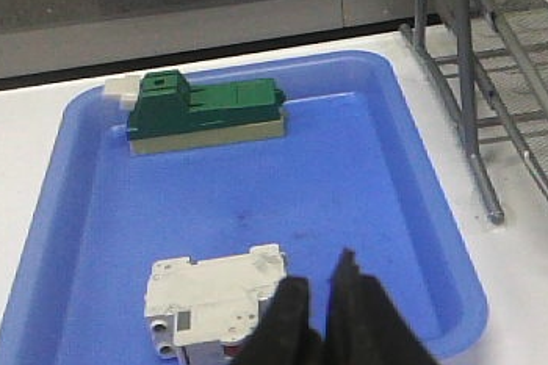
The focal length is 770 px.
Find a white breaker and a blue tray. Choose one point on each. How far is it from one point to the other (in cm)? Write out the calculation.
White breaker: at (207, 304), depth ≈ 40.7 cm
Blue tray: at (349, 179), depth ≈ 54.0 cm
Offset across the image ≈ 10.0 cm
Depth offset = 54.0 - 40.7 = 13.3 cm
Straight-line distance = √(offset across the image² + depth offset²) = √(10.0² + 13.3²) = 16.6 cm
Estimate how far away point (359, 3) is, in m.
0.71
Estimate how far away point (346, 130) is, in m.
0.59
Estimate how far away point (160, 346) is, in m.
0.41
